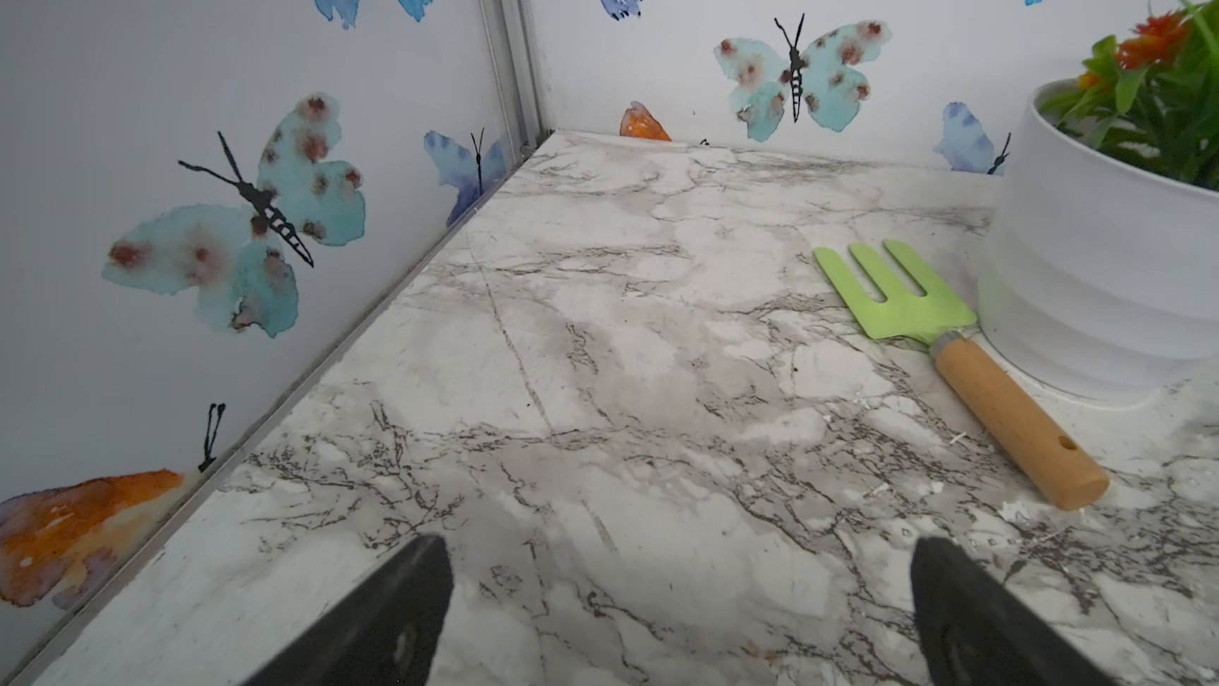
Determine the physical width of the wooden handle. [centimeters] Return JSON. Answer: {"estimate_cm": 2.3}
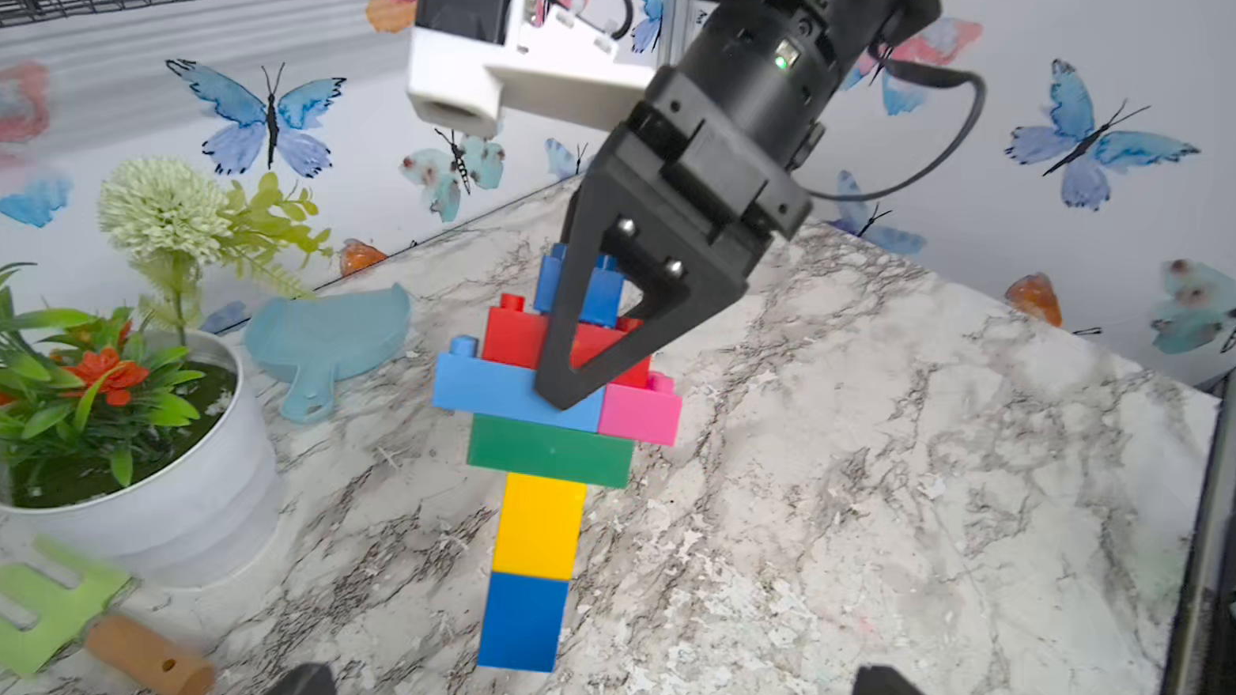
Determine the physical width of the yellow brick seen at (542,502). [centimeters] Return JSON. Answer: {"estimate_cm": 3.1}
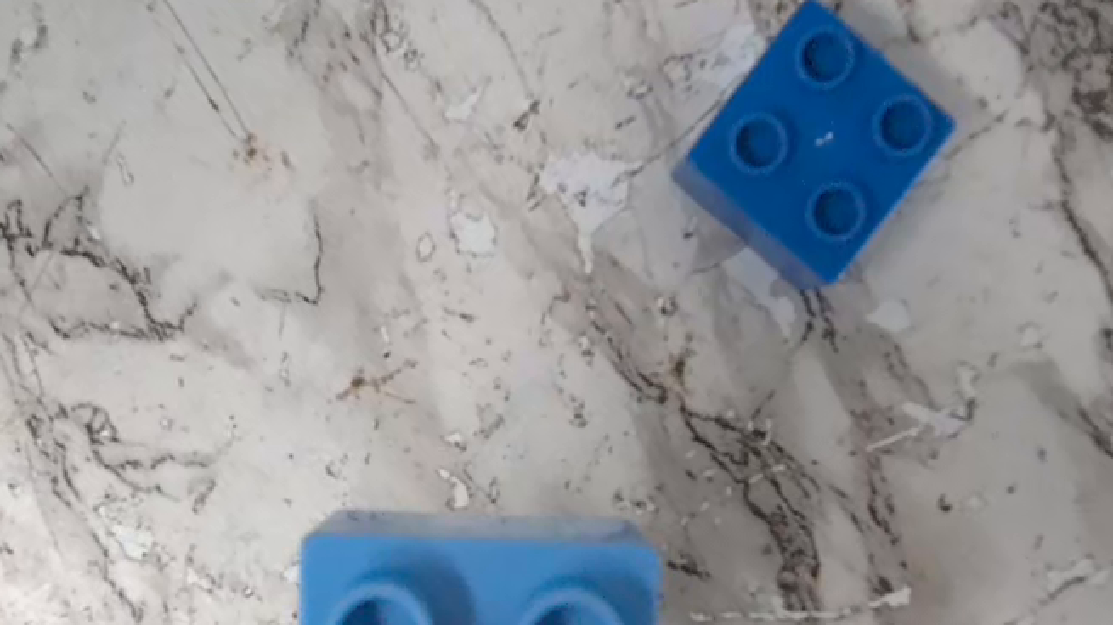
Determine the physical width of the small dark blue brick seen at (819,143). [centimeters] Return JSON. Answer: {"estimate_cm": 3.2}
